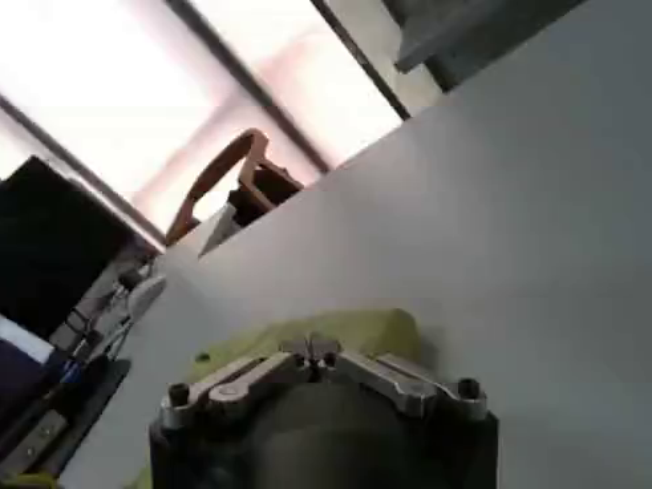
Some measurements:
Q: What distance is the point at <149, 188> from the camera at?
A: 249.1 cm
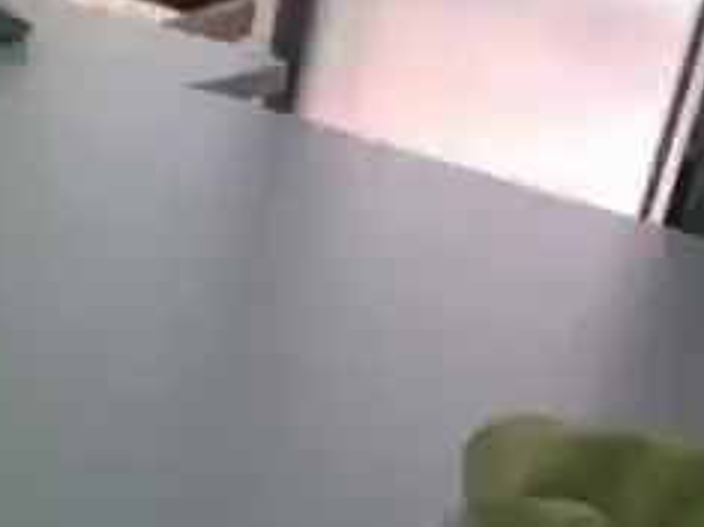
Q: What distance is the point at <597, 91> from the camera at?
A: 172.1 cm
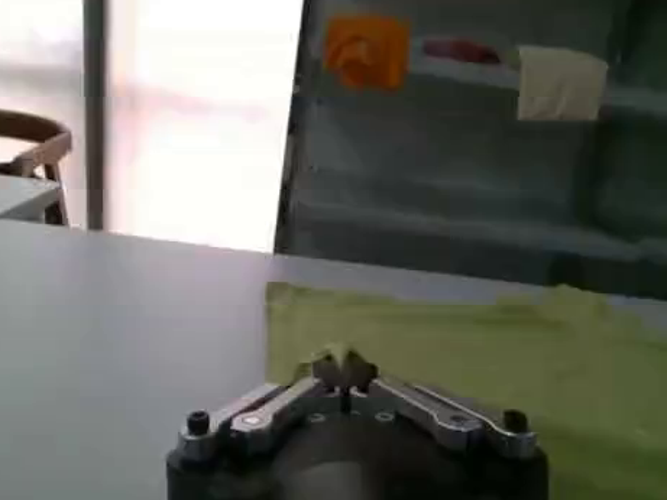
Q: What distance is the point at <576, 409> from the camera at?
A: 39.6 cm
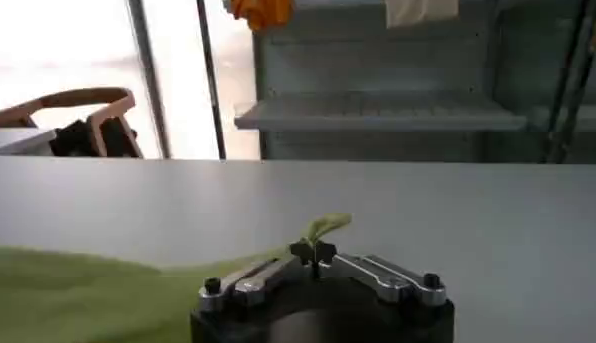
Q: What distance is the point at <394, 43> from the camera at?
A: 130.5 cm
